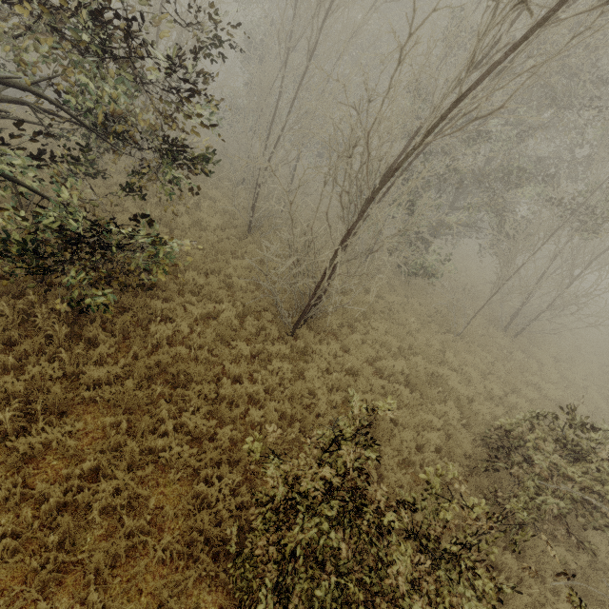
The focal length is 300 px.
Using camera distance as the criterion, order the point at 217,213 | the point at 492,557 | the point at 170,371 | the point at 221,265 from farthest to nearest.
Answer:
the point at 217,213 > the point at 221,265 > the point at 170,371 > the point at 492,557

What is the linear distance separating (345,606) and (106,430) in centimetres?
446

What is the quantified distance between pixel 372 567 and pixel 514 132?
12.7 m

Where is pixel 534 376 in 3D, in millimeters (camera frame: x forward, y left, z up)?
(11758, -8873, -2774)

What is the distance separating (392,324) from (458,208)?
7.54m

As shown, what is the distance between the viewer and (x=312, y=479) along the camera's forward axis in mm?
2492

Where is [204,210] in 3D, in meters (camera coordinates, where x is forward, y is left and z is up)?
(12.75, 4.20, 3.92)

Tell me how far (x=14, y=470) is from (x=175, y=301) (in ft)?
14.5

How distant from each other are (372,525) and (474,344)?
10.9 meters

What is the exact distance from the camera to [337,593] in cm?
299

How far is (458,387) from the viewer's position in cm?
930

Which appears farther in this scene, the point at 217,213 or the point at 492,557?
the point at 217,213

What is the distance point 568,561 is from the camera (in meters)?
6.07

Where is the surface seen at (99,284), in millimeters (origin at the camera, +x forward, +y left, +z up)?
(5344, 3599, 359)

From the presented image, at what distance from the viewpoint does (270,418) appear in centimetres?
641

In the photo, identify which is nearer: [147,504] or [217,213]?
[147,504]

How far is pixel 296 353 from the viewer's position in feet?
28.3

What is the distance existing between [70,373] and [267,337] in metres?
4.36

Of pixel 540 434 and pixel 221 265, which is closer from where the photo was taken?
pixel 540 434

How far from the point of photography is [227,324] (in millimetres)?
8172

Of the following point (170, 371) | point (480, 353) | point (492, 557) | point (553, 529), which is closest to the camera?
point (492, 557)

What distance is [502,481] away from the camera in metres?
7.05

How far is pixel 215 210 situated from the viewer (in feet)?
43.5
